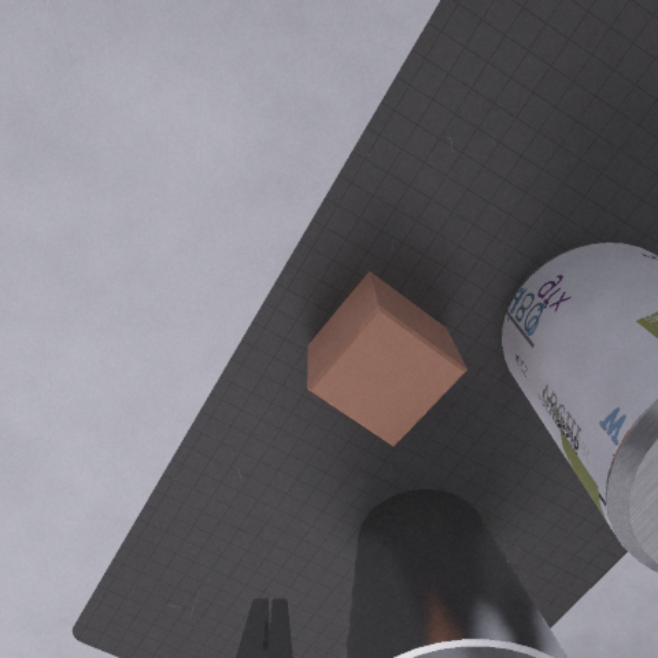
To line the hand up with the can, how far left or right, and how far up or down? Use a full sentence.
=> Lining up the fingers on the can means moving them 9.3 centimeters to the right and 2.2 centimeters up.
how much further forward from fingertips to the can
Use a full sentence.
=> The approach-axis offset between the TCP and the can is 5.1 centimeters.
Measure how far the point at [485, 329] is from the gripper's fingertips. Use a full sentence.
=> The gap from the gripper tips to the point at [485, 329] is around 17.2 centimeters.
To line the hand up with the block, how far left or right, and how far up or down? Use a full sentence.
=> You point straight at the block after moving 3.3 centimeters to the right and 0.5 centimeters up.
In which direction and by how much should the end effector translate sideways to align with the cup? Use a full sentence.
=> The off-center distance of the cup from the gripper centerline is 5.5 centimeters to the right.
